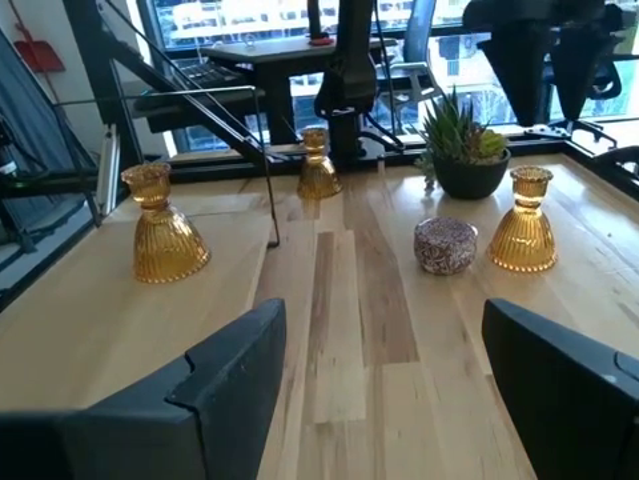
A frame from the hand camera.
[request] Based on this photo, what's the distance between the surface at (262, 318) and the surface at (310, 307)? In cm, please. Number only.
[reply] 31.6
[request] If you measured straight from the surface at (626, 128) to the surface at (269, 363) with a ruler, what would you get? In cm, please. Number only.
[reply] 416.9
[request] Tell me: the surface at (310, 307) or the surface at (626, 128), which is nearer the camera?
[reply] surface at (310, 307)
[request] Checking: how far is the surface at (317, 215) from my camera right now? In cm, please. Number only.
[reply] 58.5
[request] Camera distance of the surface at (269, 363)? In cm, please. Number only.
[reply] 9.0
